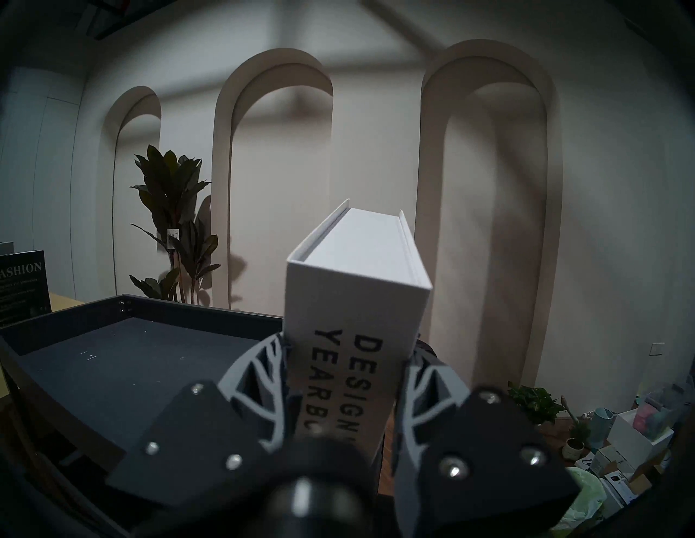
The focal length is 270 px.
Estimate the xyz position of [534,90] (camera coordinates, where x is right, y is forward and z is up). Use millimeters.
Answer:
(1172, 1356, 1111)

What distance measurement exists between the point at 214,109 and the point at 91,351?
1724 millimetres

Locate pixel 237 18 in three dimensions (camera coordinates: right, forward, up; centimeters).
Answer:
(-73.5, 147.4, 173.9)

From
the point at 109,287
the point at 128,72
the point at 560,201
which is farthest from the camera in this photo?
the point at 109,287

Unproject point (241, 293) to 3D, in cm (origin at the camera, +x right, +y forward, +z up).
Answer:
(-75.7, 192.6, -17.1)

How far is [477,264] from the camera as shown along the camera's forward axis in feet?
5.145

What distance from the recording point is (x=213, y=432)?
0.061 metres

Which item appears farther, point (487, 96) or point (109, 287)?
point (109, 287)

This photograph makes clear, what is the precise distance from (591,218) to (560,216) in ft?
0.622

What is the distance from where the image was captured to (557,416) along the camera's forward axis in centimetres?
131.2

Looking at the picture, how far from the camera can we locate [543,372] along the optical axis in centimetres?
136.3

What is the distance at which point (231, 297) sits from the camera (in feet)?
6.383

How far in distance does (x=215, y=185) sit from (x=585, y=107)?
2.301 metres

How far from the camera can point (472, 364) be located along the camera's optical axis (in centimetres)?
164.5

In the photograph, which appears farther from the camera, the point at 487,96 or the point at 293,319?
the point at 487,96

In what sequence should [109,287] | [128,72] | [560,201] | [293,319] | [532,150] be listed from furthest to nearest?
1. [109,287]
2. [128,72]
3. [532,150]
4. [560,201]
5. [293,319]

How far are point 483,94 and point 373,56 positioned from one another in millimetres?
699

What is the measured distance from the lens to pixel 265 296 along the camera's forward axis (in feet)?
6.185

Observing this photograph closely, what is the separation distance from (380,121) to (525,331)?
1536 millimetres

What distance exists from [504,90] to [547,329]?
4.720ft

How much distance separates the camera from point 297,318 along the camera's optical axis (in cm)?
10.7

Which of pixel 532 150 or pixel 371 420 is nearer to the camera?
pixel 371 420

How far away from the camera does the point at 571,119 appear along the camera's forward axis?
117.7 centimetres
